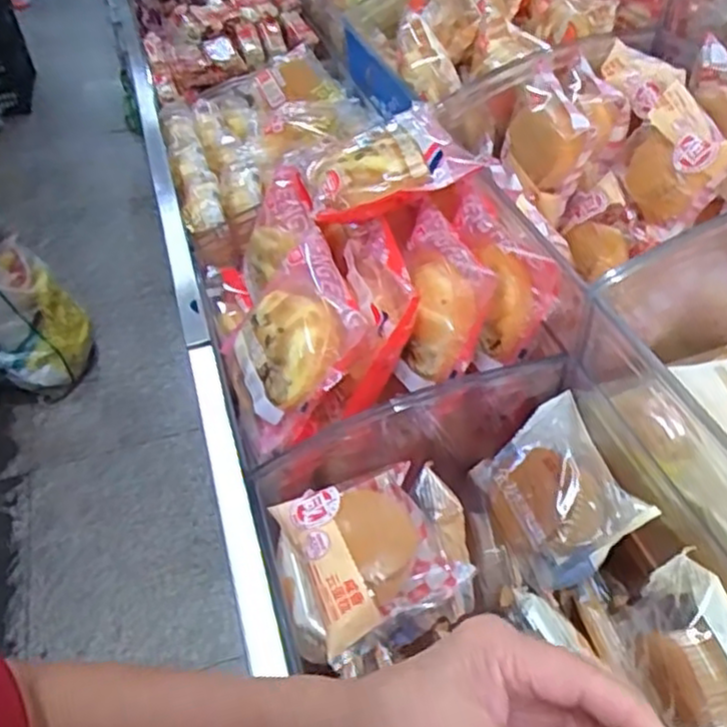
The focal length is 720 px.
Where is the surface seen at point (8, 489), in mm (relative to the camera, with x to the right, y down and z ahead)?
(-798, 283, 1616)

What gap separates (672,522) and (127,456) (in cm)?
144.7

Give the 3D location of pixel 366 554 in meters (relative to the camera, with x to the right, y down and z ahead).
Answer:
(0.002, 0.121, 0.456)

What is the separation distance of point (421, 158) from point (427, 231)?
0.184 feet

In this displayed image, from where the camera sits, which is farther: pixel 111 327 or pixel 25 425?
pixel 111 327

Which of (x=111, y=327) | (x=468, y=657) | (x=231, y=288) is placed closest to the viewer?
(x=468, y=657)

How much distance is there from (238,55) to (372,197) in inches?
21.57

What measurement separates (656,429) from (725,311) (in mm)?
132

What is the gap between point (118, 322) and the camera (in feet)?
6.615

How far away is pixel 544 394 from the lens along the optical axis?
53.8cm

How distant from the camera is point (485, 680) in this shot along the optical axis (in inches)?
11.08

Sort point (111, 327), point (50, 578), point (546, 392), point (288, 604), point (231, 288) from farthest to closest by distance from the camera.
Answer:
point (111, 327)
point (50, 578)
point (231, 288)
point (546, 392)
point (288, 604)

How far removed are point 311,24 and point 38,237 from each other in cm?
157.2

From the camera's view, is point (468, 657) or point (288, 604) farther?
point (288, 604)

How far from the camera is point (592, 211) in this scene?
25.12 inches

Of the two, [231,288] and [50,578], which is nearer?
[231,288]

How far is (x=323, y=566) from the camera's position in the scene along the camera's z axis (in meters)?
0.458

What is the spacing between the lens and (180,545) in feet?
5.012

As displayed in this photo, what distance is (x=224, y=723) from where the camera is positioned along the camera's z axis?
0.319 m

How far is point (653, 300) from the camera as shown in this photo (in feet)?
1.865

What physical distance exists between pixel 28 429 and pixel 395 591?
1558 millimetres

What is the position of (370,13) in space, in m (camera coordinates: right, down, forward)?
(0.008, -0.438, 0.898)

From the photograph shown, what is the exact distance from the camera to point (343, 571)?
0.453m
